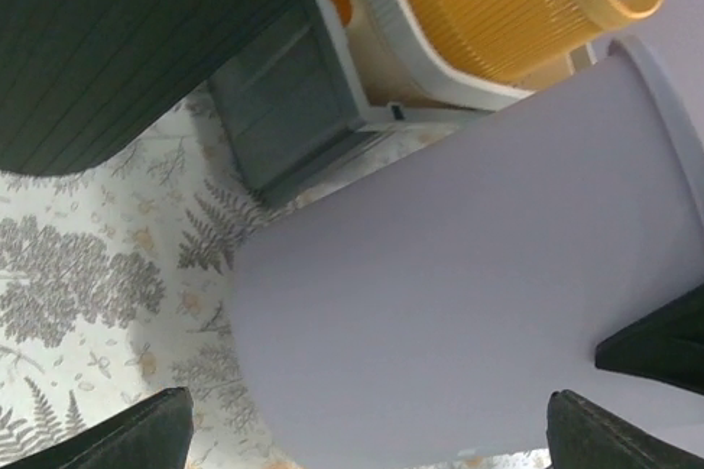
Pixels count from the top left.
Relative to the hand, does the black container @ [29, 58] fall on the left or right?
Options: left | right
left
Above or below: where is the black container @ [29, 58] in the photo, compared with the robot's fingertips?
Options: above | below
above
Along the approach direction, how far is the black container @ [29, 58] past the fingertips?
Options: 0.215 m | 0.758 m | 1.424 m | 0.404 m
0.215 m
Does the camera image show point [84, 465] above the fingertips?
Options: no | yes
no
